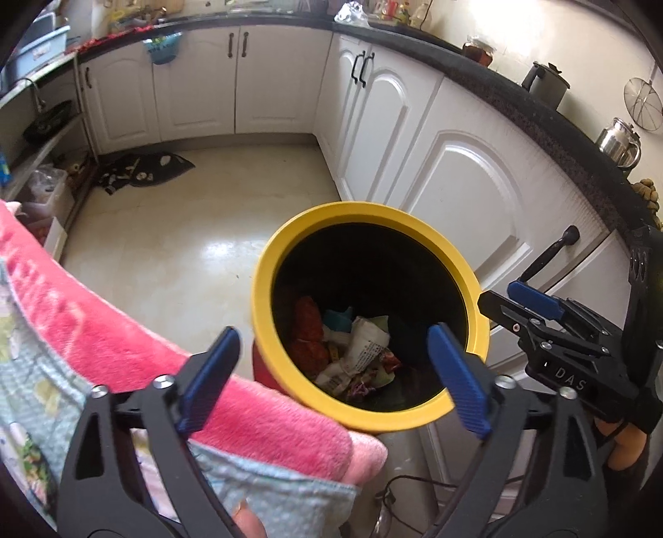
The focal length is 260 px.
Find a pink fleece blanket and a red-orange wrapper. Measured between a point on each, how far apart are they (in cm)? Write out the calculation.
Pink fleece blanket: pixel (124, 331), depth ≈ 13.6 cm
Red-orange wrapper: pixel (306, 327), depth ≈ 37.8 cm
Offset across the image ≈ 12.4 cm
Depth offset = 37.8 − 13.6 = 24.2 cm
Distance = √(offset across the image² + depth offset²) = √(12.4² + 24.2²) = 27.2 cm
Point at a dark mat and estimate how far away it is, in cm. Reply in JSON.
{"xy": [144, 168], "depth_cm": 98.4}
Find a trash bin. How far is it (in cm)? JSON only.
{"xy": [264, 265], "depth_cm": 24.5}
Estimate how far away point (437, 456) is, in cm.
45.7
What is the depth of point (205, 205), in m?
0.96
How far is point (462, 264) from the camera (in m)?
0.30
